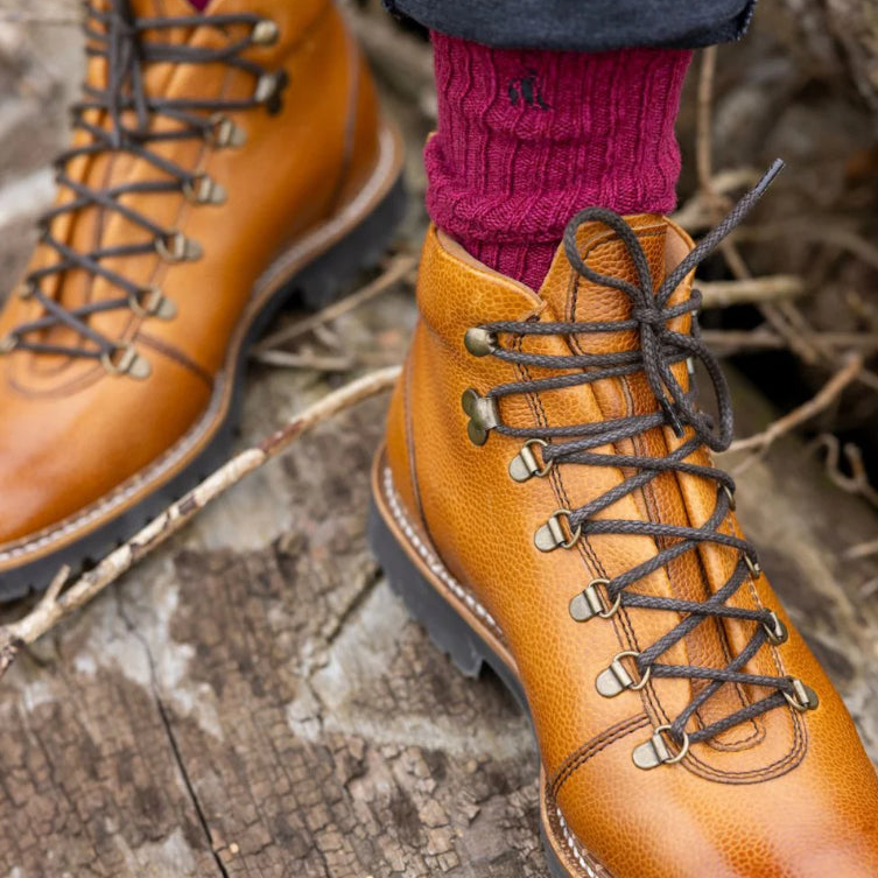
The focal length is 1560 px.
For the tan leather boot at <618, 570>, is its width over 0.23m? No.
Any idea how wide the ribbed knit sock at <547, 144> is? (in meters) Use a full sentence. The width across the ribbed knit sock at <547, 144> works out to 0.090m.
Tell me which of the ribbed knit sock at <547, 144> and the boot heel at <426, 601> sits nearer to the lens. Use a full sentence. Measured from the camera, the closer of the ribbed knit sock at <547, 144> and the boot heel at <426, 601> is the ribbed knit sock.
